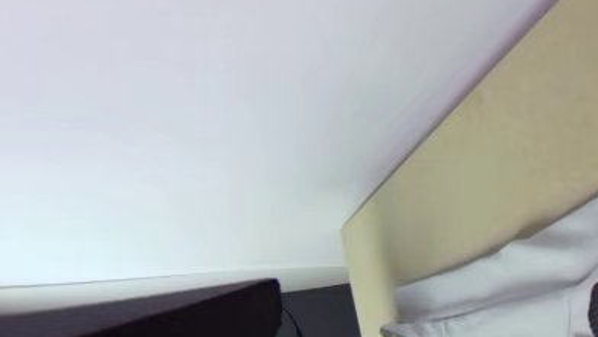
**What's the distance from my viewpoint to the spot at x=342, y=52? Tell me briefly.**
Close to 47.0 cm.

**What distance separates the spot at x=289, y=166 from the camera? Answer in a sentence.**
I'd say 73.1 cm.

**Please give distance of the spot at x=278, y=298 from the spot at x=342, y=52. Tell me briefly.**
approx 38.4 cm

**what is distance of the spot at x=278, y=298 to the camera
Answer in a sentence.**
I'd say 11.2 cm.

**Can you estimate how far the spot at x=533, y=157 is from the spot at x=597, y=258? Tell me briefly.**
roughly 11.4 cm

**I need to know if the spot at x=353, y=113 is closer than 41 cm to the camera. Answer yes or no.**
No.

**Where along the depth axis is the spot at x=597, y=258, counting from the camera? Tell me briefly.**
Around 34.0 cm.

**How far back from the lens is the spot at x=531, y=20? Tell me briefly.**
43.8 cm from the camera.

